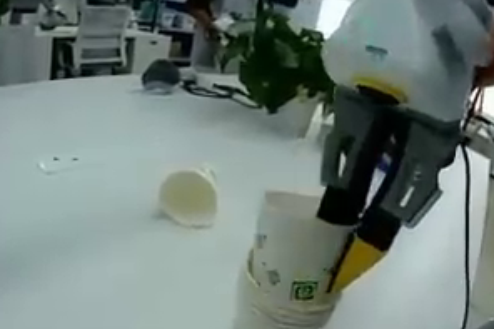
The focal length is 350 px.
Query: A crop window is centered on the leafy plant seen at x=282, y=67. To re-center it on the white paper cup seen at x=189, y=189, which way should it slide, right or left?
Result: left
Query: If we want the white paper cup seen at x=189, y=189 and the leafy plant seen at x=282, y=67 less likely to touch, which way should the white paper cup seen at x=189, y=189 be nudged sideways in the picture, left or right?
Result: left
